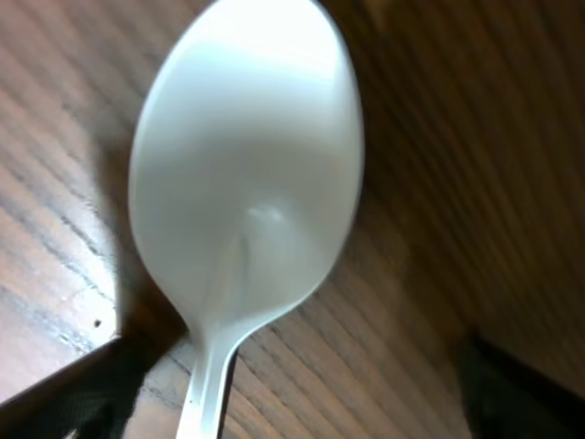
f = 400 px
**Can you tell if pixel (46, 321) is closer to the camera than pixel (568, 27)?**
no

**Looking at this photo, what's the depth of pixel (102, 355) in millimeters? Leave out the unit.**
83

**distance from camera to pixel (362, 62) in millimeters? Leave out the unit.**
67

**Give the depth of pixel (134, 160) relative to the camera. Report lengths in millimeters. Leave out the unit.**
69

**Distance of pixel (62, 123) from camera < 57 millimeters?**
no

**Tell me the distance from the viewpoint to pixel (488, 95). Report lengths in millimeters. Leave out the unit.**
69

